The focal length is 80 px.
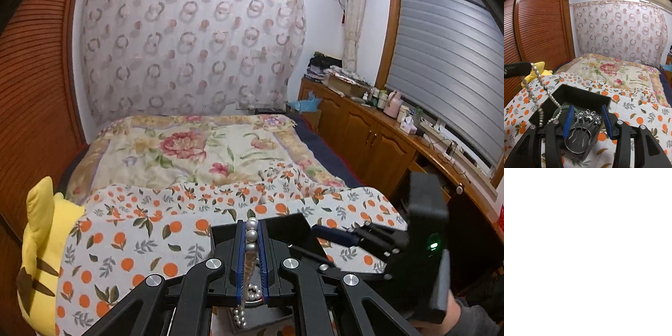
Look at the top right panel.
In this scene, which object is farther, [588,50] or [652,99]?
[588,50]

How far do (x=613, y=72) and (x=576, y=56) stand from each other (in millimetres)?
1579

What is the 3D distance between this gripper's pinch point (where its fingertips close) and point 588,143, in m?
0.079

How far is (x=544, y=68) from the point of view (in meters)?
0.852

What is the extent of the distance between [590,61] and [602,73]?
1.155 ft

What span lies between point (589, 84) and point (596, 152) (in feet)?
1.661

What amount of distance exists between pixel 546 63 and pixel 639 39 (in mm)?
1862

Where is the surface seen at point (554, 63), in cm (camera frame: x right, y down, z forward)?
(-45.1, -28.5, 99.2)

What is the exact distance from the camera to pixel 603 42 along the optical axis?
1.741 metres

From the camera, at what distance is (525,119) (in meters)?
0.171

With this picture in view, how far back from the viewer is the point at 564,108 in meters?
0.197

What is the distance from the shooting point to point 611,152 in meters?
0.108

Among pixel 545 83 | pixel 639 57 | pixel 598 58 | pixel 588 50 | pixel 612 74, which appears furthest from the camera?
pixel 588 50

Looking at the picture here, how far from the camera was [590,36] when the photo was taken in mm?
1765

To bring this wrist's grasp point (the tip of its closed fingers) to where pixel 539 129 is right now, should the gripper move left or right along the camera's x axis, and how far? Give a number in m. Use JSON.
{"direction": "left", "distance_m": 0.053}

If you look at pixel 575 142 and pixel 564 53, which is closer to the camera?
pixel 575 142

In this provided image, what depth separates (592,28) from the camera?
1599 millimetres

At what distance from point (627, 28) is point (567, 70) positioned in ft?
5.249

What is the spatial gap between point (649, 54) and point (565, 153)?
2.114m

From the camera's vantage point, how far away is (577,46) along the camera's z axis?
2.060 metres

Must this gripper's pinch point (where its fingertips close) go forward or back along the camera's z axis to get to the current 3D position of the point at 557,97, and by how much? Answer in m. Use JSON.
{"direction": "forward", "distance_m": 0.063}

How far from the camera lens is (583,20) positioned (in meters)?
1.535

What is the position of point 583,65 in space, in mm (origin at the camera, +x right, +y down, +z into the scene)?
(-56, -241, 1015)

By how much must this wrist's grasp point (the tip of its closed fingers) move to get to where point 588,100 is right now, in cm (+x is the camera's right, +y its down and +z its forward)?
(0.0, -0.3, 5.4)

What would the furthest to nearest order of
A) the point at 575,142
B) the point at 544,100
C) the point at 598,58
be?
1. the point at 598,58
2. the point at 544,100
3. the point at 575,142

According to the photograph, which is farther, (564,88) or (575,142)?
(564,88)

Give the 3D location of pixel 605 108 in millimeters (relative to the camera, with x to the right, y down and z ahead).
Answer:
(24, 34, 106)
